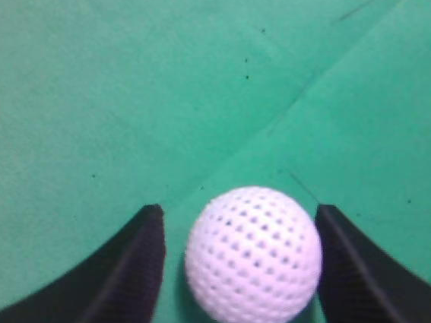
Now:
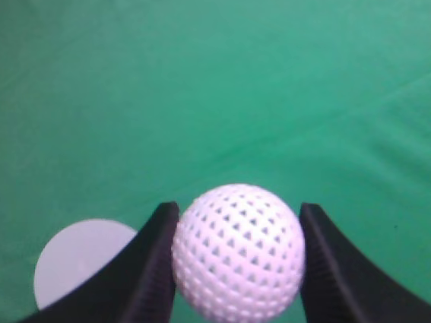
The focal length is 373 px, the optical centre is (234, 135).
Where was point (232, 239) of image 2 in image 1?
moved
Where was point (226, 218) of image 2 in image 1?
moved
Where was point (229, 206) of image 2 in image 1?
moved
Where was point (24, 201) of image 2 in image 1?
out of view
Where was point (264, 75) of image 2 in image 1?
out of view
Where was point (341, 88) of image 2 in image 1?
[60, 219]
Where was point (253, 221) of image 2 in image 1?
moved
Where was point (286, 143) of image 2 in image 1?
out of view
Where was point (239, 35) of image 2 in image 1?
out of view
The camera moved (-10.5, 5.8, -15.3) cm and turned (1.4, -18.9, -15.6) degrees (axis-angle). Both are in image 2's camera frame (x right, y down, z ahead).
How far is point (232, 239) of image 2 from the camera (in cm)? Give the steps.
Match in image 1: it moved, so can't triangulate
Estimated depth ≈ 9.4 cm
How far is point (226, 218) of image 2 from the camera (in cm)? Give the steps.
Match in image 1: it moved, so can't triangulate
Estimated depth ≈ 9.8 cm
